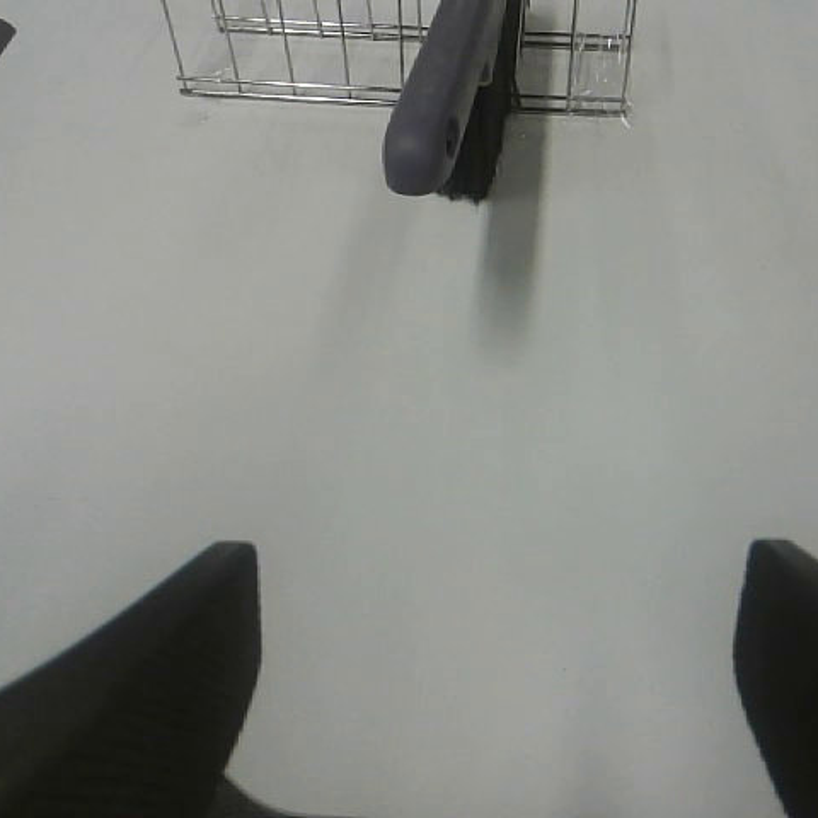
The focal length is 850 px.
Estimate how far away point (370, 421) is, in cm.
41.6
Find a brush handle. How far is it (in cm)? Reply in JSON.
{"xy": [454, 63], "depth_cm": 37.2}
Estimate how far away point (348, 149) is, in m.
0.543
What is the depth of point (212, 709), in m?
0.101
